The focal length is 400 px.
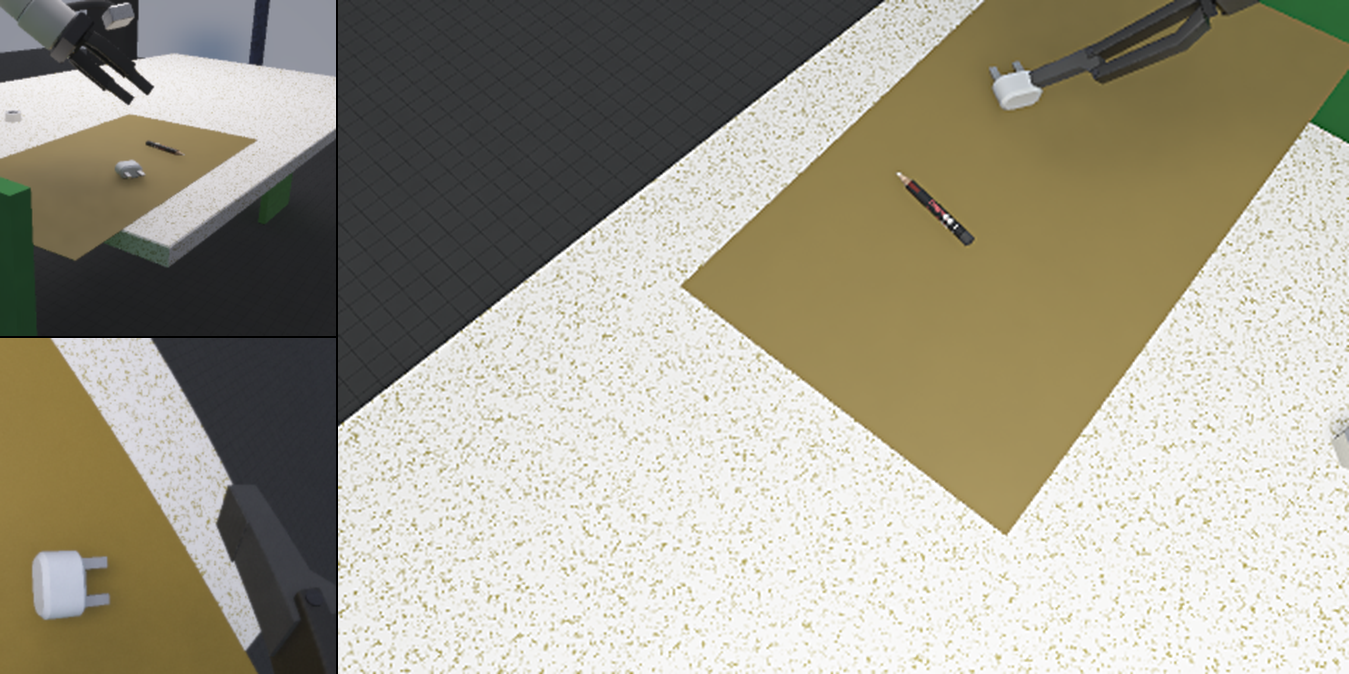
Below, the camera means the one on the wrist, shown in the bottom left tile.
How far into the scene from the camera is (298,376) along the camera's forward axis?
174.4cm

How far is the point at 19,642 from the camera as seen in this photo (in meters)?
0.206

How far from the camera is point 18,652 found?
20.4cm

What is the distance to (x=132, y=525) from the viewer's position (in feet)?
0.861
